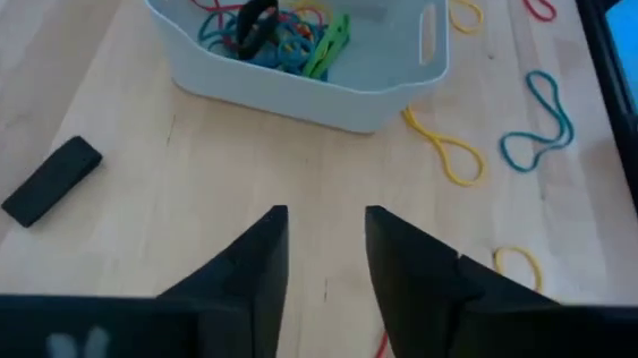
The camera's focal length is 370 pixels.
### The bin near (302,64) is the destination. Which way should the small black block near (53,180) be pushed: left or right?
right

### To get the small black block near (53,180) to the bin near (302,64), which way does it have to go in the frame: down or up?
up

### In terms of width, is the small black block near (53,180) larger than 2 inches?
no

